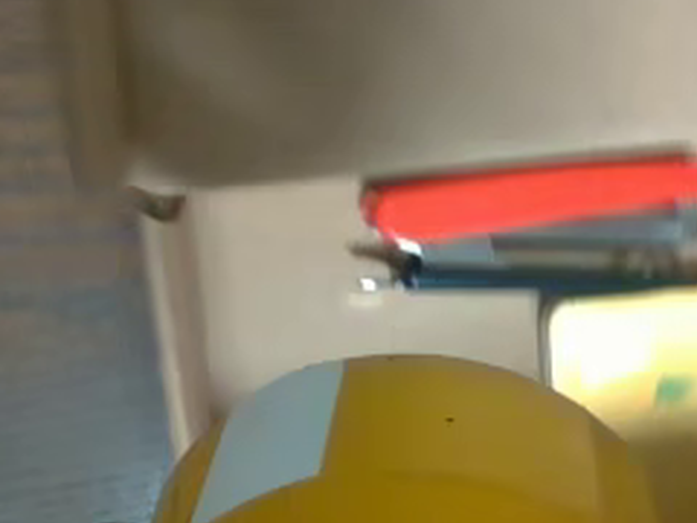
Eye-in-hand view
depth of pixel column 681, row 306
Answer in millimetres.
approximately 280 millimetres
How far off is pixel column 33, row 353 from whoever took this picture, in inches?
approximately 10.5 inches
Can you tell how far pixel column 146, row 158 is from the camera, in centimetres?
approximately 16.7 centimetres
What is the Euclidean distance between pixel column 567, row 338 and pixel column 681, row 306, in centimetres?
approximately 3.7 centimetres
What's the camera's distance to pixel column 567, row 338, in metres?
approximately 0.277 metres
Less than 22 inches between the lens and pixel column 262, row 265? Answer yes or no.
yes
